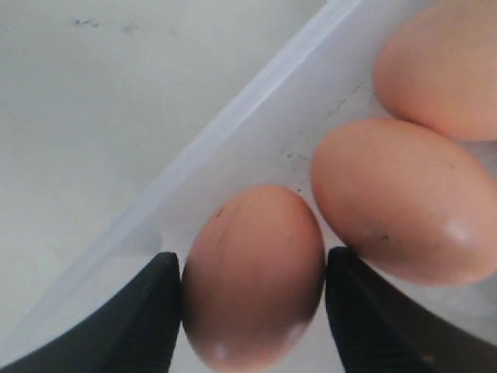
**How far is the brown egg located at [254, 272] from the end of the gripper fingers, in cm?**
2.1 centimetres

